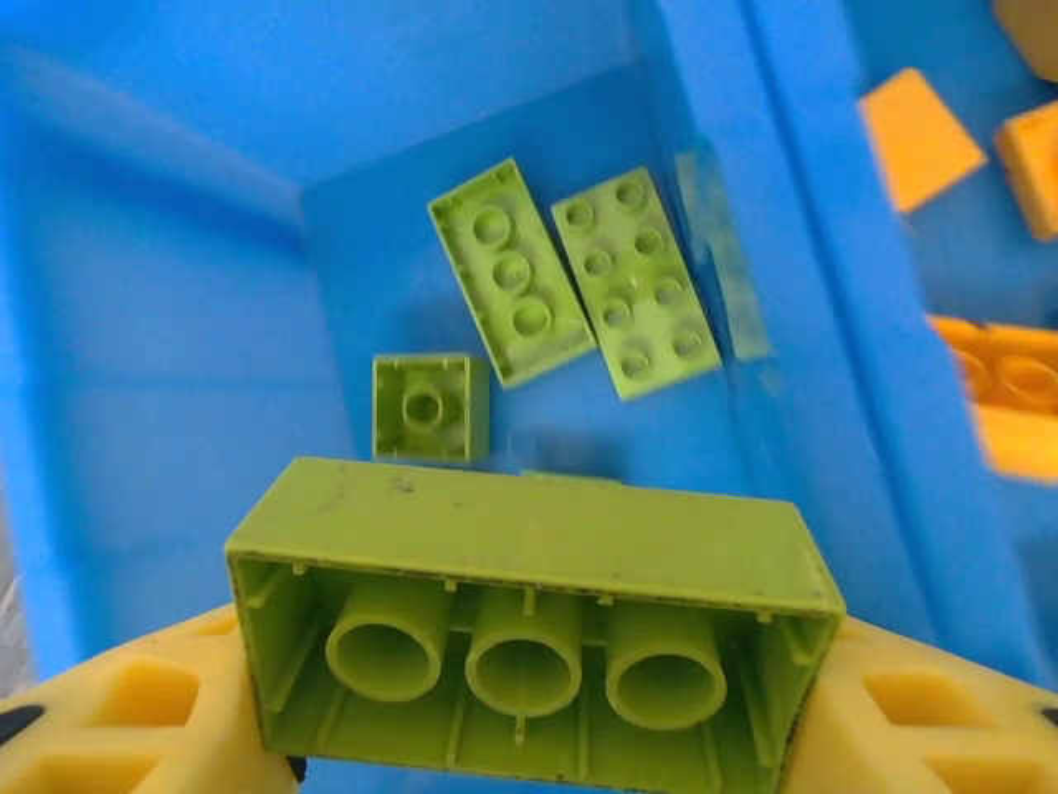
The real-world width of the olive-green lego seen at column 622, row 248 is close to 3.1 centimeters.
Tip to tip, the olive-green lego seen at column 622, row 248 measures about 6.3 centimeters.
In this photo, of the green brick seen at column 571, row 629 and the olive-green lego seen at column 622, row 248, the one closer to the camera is the green brick.
